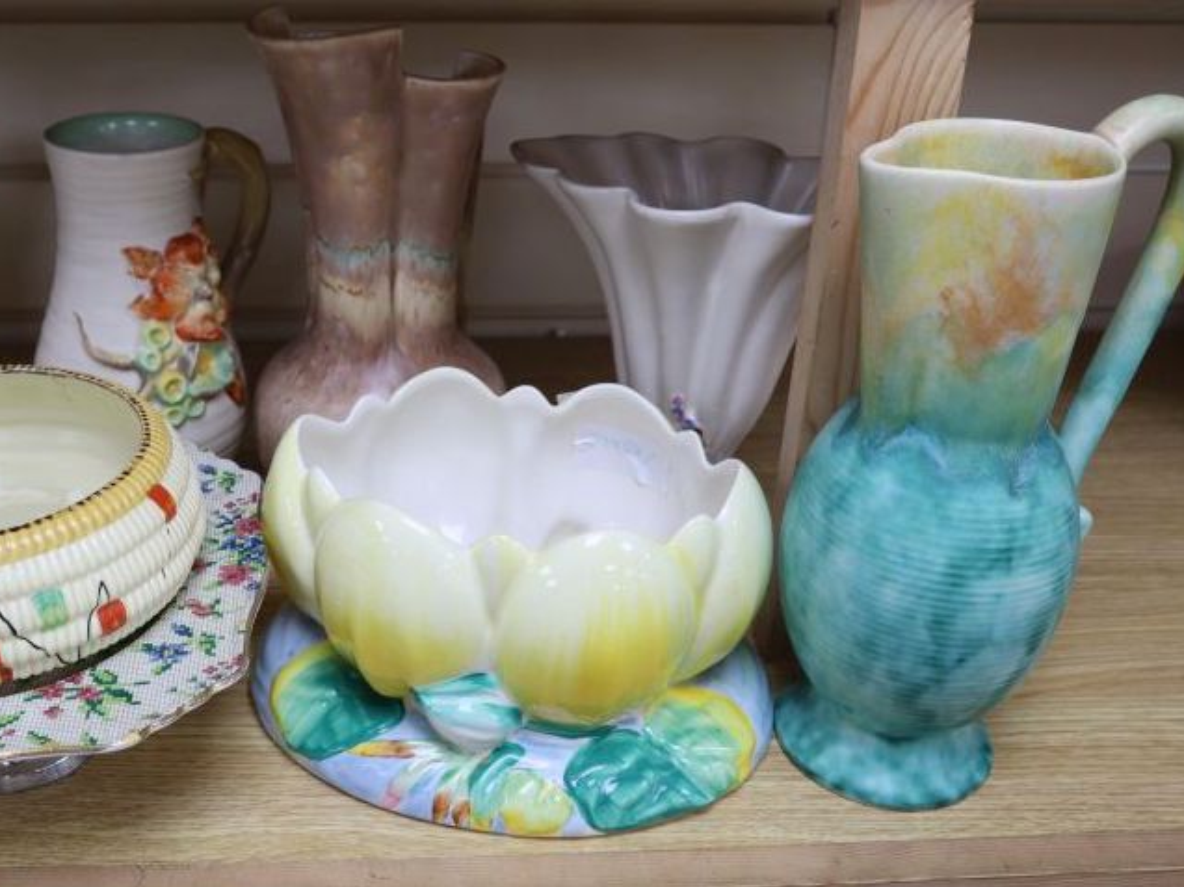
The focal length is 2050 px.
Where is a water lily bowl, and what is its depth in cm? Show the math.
Location: (515, 607)
Edges: (266, 540), (761, 674)
Apparent size = sqrt((761 - 266)^2 + (674 - 540)^2) = 513 px
True size ≈ 21.5 cm
Distance from the camera = focal length * true size / apparent size = 2050 * 21.5 / 513 = 85.9 cm
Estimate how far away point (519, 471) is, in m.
0.981
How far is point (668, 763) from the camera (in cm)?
86.1
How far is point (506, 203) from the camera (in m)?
1.267
